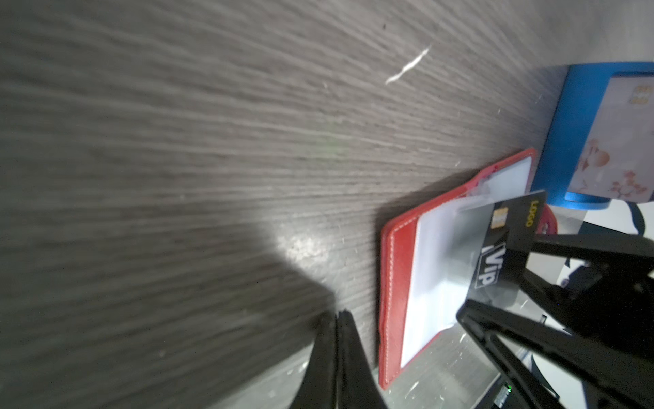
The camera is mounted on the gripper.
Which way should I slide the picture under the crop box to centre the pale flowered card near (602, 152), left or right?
left
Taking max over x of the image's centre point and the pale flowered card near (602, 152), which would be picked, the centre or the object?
the object
